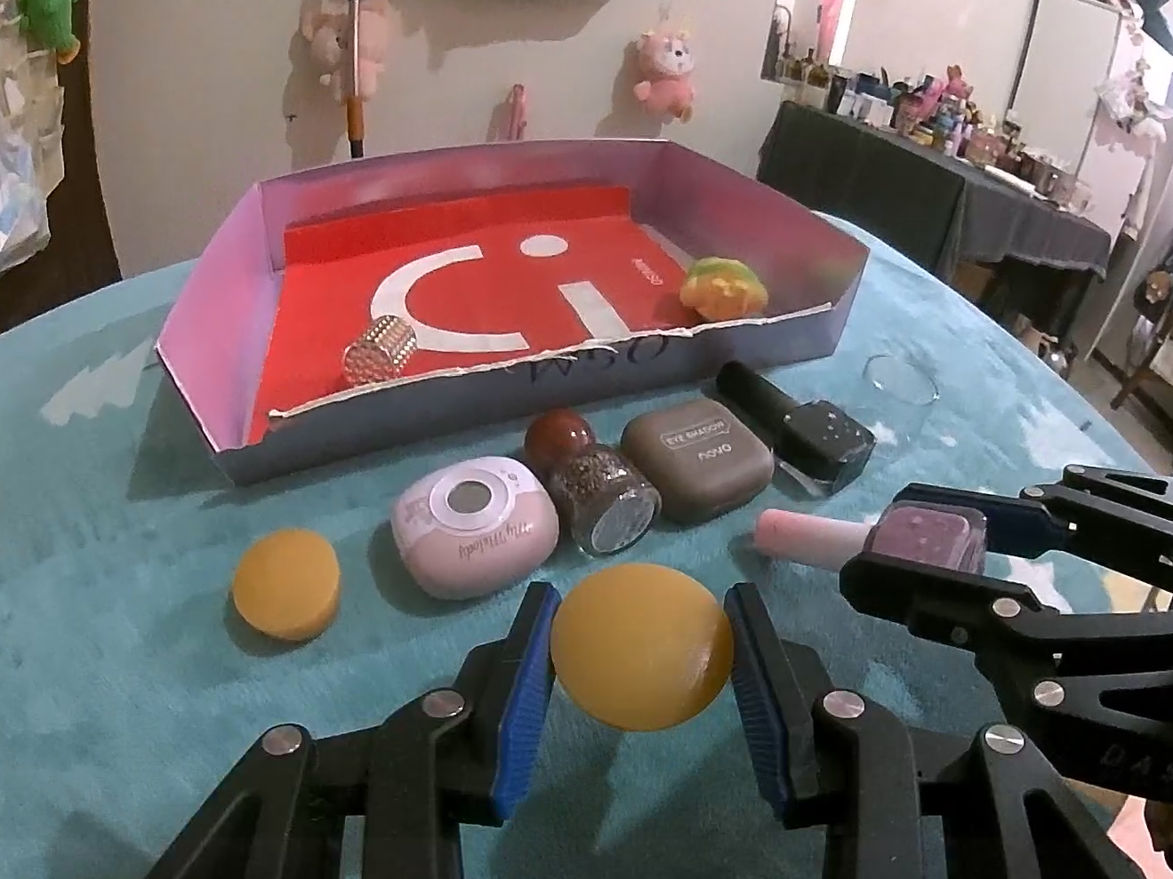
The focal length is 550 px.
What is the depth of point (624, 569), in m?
0.113
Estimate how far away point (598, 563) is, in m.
0.178
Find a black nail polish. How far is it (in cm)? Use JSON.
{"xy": [807, 430], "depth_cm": 21.3}
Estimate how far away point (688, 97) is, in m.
1.147
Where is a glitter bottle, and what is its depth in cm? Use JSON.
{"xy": [600, 489], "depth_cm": 16.9}
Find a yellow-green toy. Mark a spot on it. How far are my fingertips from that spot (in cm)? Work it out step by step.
Where the fingertips would meet: at (638, 603), depth: about 13.1 cm
Yellow-green toy: at (723, 284), depth: about 26.9 cm
Forward = object depth - fingertip depth = 26.9 - 13.1 = 13.8 cm
Right of the fingertips: about 4.3 cm
Down from the fingertips: about -12.4 cm
Straight-line distance = sqrt(forward^2 + right^2 + down^2) = sqrt(13.8^2 + 4.3^2 + (-12.4)^2) = 19.0 cm
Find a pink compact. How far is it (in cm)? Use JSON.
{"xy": [474, 534], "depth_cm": 15.1}
